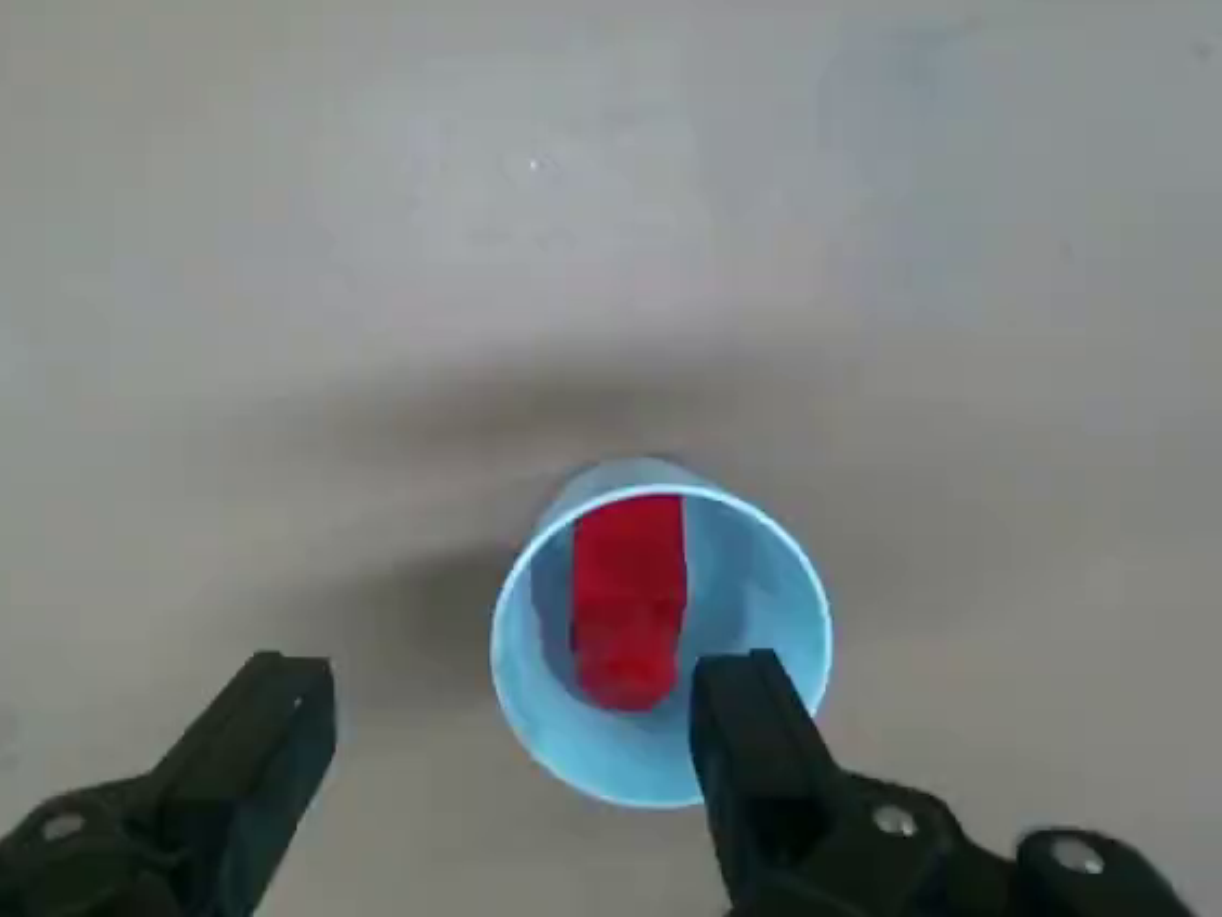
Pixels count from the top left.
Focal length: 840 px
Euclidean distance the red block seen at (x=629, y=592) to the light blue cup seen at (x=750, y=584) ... 1.3 inches
